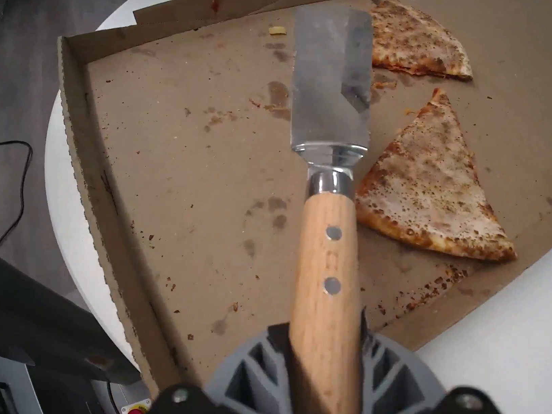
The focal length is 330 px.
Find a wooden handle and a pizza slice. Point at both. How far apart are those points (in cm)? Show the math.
Wooden handle: at (326, 315), depth ≈ 10.0 cm
Pizza slice: at (419, 194), depth ≈ 26.6 cm
Gap across the image ≈ 9.9 cm
Depth gap = 26.6 − 10.0 = 16.6 cm
Straight-line distance = √(gap across the image² + depth gap²) = √(9.9² + 16.6²) = 19.3 cm
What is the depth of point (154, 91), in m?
0.32
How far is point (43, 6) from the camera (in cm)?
174.5
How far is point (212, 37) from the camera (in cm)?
37.1
